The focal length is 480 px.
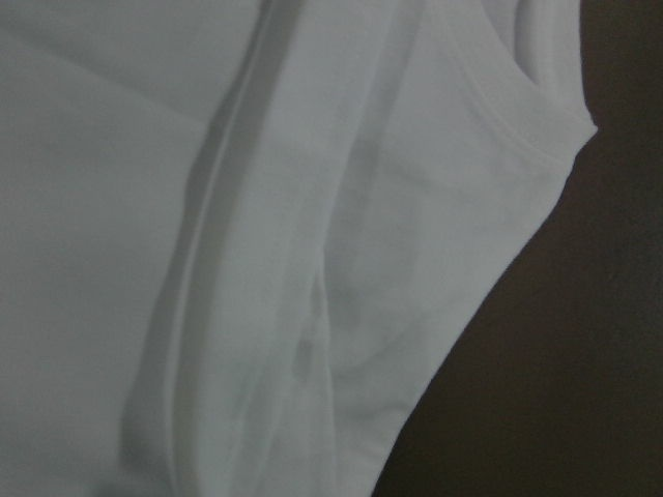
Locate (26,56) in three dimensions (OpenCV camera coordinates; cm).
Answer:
(-8.6, -5.4, 13.4)

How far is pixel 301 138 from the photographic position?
0.564 feet

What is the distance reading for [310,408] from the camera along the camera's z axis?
0.179 meters

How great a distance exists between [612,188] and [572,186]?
0.028m

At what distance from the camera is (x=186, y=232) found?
15.5 cm

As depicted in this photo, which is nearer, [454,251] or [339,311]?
[339,311]

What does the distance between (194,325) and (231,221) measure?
0.119ft

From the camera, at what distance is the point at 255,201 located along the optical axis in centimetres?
16.3

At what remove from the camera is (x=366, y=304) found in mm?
189

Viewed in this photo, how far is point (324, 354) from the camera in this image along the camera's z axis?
0.598 ft

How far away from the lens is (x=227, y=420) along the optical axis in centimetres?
16.4

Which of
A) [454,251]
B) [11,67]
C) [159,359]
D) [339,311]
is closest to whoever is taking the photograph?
[11,67]

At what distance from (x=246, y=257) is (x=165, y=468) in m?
0.074

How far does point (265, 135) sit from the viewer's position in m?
0.164

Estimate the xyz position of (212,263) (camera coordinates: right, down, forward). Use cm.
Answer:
(-3.9, 0.5, 15.7)

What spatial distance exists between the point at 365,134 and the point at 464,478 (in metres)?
0.156

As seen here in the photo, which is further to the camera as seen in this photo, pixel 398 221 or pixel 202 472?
pixel 398 221

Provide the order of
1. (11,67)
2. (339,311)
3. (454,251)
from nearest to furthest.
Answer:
(11,67)
(339,311)
(454,251)

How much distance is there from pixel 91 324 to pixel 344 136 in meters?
0.108

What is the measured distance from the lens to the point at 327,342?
183 millimetres

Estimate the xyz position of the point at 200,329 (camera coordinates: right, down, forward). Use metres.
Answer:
(-0.043, 0.027, 0.157)

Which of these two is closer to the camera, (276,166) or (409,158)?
(276,166)
